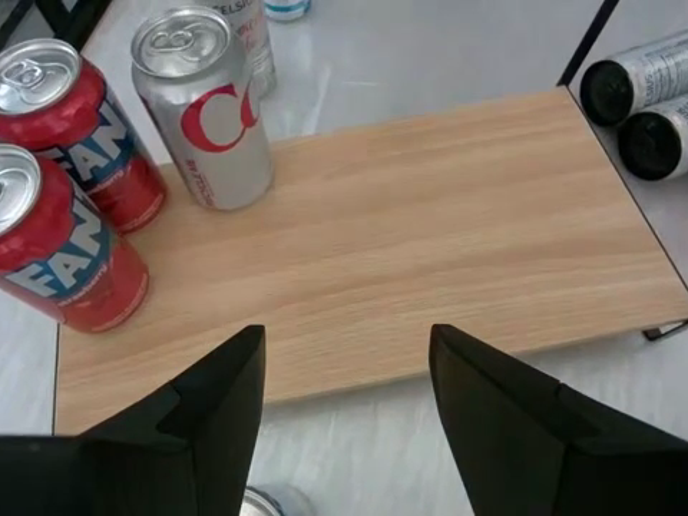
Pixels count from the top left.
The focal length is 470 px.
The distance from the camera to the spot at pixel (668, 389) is 12.7 inches.
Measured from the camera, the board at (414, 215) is 12.8 inches away.
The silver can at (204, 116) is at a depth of 9.7 inches.
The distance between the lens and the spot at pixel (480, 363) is 3.3 inches.
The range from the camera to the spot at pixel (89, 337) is 11.3 inches.
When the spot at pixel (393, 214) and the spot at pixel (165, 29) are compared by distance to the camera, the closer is the spot at pixel (165, 29).
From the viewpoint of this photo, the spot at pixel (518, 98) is 14.7 inches away.
